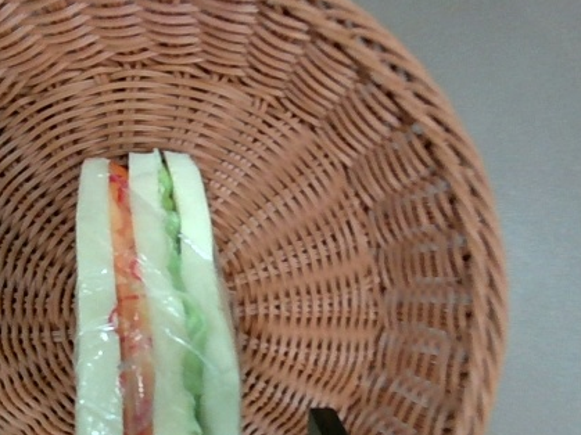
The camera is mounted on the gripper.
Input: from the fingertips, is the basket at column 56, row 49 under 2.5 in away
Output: no
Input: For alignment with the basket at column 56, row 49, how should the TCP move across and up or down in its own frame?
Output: left by 2.2 in, up by 4.7 in
